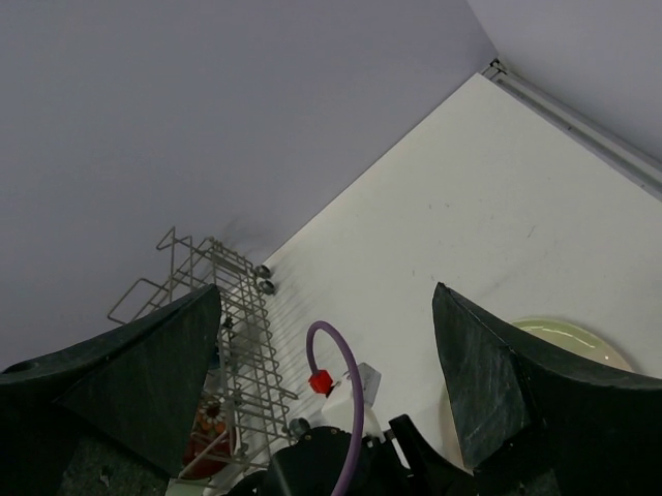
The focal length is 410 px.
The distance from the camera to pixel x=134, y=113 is 26 inches.
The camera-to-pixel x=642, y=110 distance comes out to 18 inches.
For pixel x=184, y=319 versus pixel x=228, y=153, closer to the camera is pixel x=184, y=319.
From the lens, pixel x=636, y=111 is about 18 inches away.
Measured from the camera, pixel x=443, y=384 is 20 inches away.
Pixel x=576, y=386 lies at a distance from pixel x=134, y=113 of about 29 inches.
